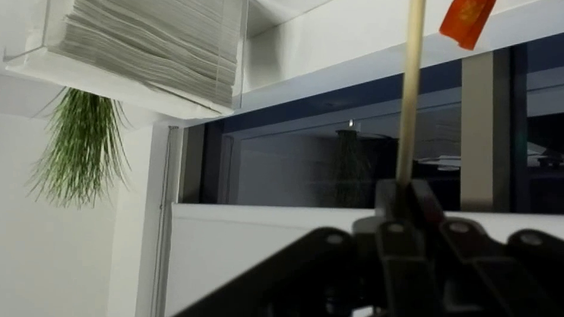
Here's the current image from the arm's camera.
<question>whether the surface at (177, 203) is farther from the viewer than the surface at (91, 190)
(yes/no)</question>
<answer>Yes.</answer>
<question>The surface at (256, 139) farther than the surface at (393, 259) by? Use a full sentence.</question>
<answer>Subtracting the depth of the surface at (393, 259) from that of the surface at (256, 139) gives 47.1 inches.</answer>
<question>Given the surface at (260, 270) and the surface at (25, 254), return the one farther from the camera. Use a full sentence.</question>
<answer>In this photo, of the surface at (260, 270) and the surface at (25, 254), the more distant one is the surface at (25, 254).</answer>
